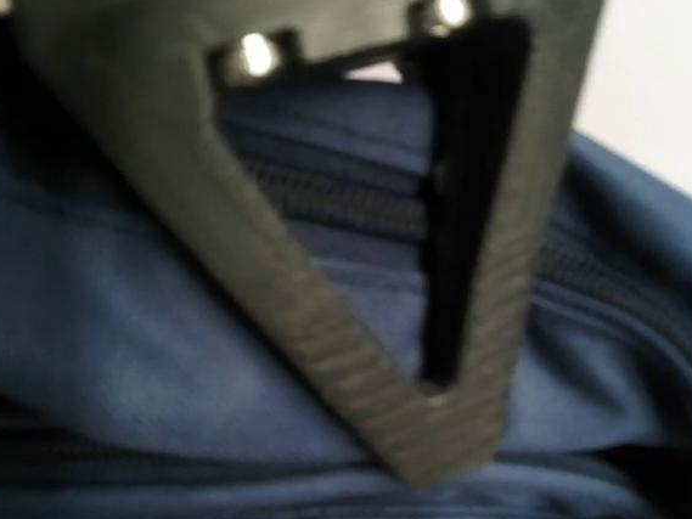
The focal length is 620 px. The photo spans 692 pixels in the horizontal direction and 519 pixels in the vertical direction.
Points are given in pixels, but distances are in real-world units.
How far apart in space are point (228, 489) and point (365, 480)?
0.067 ft

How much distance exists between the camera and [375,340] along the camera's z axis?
79 mm

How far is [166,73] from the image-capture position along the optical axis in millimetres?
56

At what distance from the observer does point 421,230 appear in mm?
87

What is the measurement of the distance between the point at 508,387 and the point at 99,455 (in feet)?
0.202

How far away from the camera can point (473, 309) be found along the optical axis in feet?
0.269

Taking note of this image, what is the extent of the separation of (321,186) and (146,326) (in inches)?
1.14

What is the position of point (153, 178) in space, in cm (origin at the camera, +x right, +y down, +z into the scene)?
(-1.9, -0.8, 6.1)

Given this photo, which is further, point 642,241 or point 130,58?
point 642,241

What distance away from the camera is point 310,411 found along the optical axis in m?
0.085

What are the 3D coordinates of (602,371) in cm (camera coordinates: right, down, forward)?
(4.0, 1.8, 9.3)

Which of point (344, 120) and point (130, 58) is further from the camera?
point (344, 120)

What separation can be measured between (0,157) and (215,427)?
0.148ft

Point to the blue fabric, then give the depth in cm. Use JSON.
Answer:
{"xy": [146, 343], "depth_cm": 7.7}

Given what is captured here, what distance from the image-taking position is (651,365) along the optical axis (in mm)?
91

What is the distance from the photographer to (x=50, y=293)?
7.5cm

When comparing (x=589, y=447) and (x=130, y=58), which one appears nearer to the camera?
(x=130, y=58)

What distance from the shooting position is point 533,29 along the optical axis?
2.63 inches
